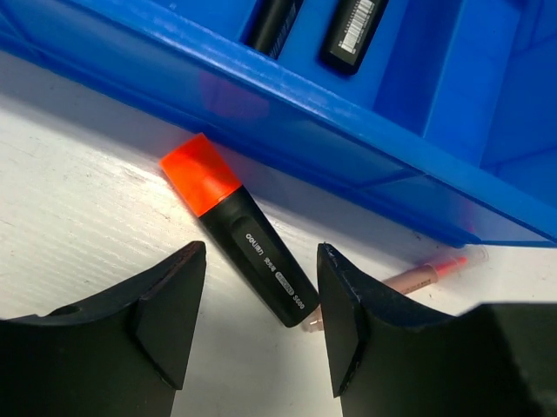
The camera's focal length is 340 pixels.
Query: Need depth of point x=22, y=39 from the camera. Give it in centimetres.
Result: Close to 14.1 centimetres.
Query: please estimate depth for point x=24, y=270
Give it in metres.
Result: I'd estimate 0.151 metres.
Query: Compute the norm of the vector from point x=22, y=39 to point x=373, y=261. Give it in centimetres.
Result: I'd say 19.8 centimetres.
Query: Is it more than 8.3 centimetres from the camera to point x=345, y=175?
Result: yes
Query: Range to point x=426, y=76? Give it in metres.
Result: It's about 0.150 metres away.
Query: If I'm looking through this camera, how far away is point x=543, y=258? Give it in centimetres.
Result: Looks like 22.8 centimetres.
